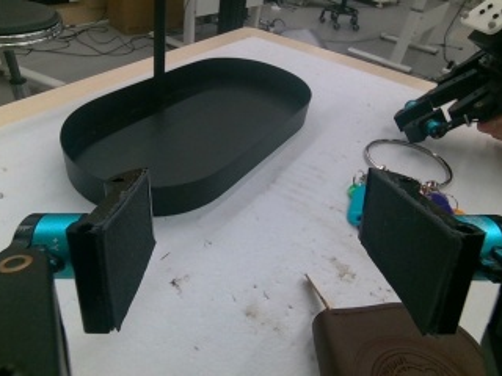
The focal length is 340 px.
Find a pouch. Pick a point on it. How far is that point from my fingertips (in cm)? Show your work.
Where the fingertips would meet: pixel (256, 210), depth ~ 11.4 cm
Pouch: pixel (396, 342), depth ~ 17.5 cm
Ahead = object depth - fingertip depth = 17.5 - 11.4 = 6.1 cm
Right of the fingertips ~ 7.8 cm
Down from the fingertips ~ 7.2 cm
Distance = sqrt(ahead**2 + right**2 + down**2) = sqrt(6.1**2 + 7.8**2 + 7.2**2) = 12.2 cm
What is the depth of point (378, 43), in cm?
291.9
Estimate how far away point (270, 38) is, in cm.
63.8
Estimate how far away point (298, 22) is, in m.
3.047
